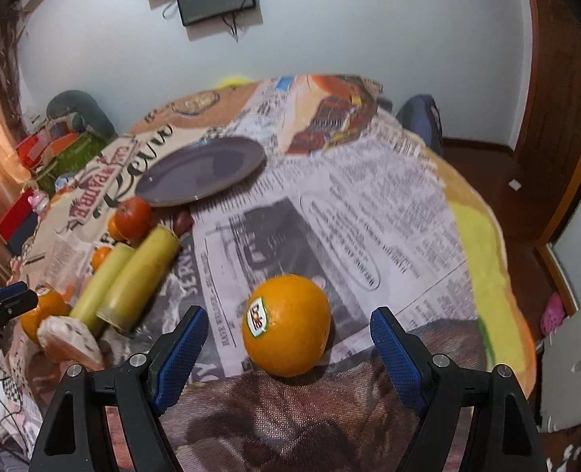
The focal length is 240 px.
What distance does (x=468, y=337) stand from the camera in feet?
0.444

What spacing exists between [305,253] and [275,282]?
77 mm

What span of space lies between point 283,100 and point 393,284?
0.459m

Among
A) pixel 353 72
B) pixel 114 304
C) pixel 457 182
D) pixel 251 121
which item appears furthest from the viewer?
pixel 353 72

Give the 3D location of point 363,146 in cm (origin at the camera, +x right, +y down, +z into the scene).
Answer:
(10.2, -12.7, 32.2)

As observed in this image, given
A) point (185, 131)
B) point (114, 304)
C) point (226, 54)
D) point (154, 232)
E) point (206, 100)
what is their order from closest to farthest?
point (114, 304)
point (154, 232)
point (185, 131)
point (206, 100)
point (226, 54)

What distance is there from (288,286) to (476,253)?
0.204 m

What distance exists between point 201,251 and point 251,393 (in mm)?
140

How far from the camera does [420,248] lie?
0.649 feet

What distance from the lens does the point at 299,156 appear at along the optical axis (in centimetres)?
32.5

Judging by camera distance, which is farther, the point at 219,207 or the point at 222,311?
the point at 219,207

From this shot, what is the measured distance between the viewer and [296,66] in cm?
112.2

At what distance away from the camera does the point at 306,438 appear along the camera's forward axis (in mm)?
106

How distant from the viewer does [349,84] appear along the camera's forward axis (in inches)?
20.16

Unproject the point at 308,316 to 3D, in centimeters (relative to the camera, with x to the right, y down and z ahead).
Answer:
(1.0, 4.3, 12.7)

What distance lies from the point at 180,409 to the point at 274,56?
1453mm

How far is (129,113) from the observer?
47.28 inches

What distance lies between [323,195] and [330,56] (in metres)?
1.260

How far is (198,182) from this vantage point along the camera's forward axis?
319mm

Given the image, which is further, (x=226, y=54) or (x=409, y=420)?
(x=226, y=54)

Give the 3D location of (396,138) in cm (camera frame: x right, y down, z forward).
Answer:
(16.3, -15.3, 33.4)

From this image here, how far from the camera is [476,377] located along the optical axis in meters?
0.054

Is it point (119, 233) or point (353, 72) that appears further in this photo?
point (353, 72)
